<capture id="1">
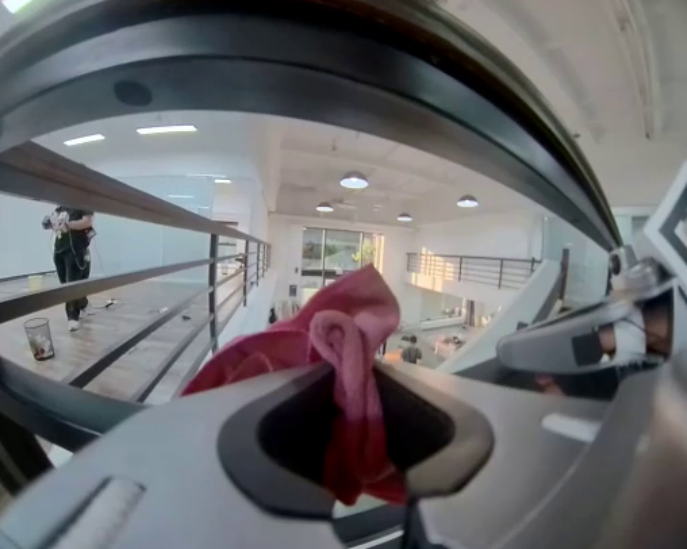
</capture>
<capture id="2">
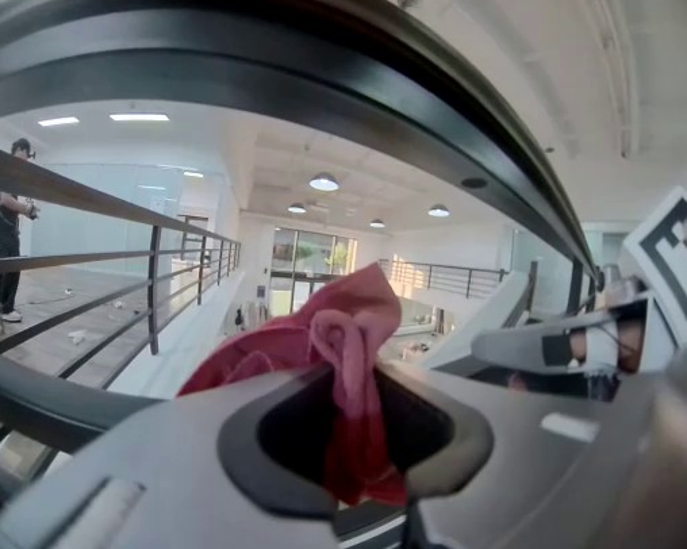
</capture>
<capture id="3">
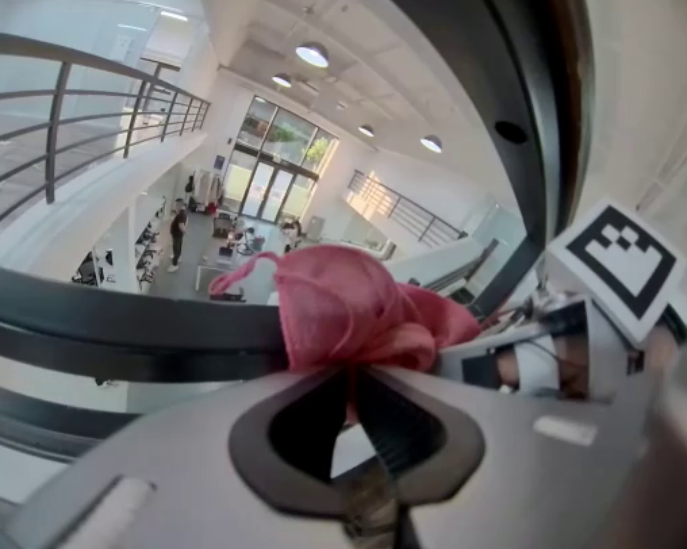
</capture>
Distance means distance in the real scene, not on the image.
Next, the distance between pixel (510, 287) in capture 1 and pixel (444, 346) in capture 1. The distance is about 3.03 m.
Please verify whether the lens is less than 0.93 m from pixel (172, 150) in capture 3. No
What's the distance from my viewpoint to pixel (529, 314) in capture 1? The camera is 2.60 m from pixel (529, 314) in capture 1.
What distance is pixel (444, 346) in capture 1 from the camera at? 6.31 m, roughly.
